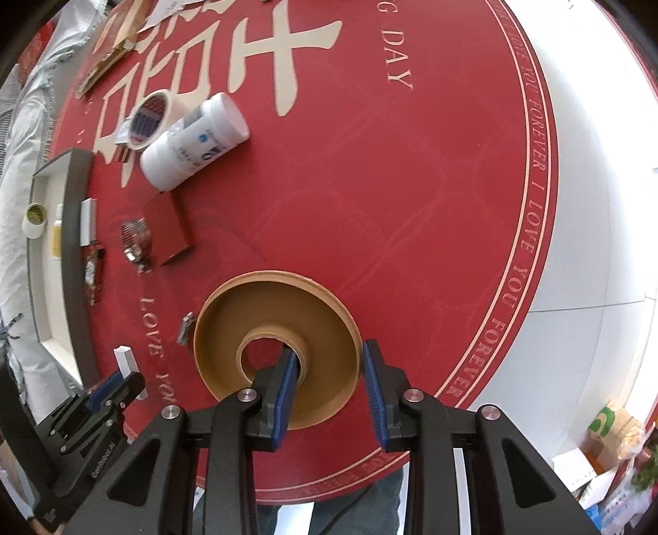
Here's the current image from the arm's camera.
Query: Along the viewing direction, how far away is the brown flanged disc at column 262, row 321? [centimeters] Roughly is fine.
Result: Roughly 11 cm.
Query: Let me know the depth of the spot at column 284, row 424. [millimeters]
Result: About 70 mm from the camera.
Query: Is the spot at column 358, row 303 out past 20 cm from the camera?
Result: no
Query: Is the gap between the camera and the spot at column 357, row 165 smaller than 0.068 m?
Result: no
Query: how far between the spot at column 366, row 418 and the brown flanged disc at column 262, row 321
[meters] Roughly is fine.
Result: It's about 0.12 m.
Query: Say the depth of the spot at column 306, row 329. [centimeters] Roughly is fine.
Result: I'd estimate 11 cm.
